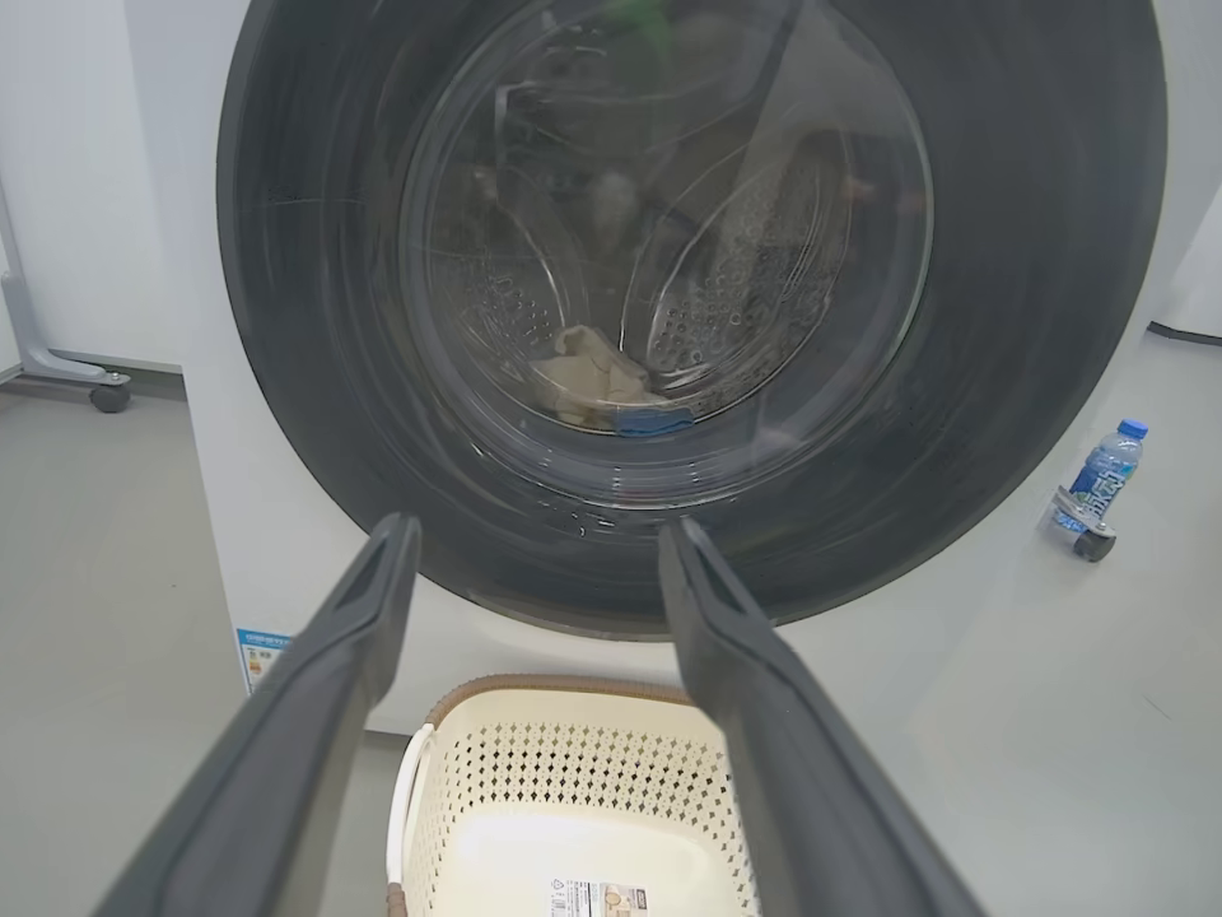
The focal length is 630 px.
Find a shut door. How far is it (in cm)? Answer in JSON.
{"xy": [996, 320], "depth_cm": 32.9}
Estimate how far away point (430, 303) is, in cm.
39.4
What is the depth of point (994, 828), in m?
0.573
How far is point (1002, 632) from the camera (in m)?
0.827
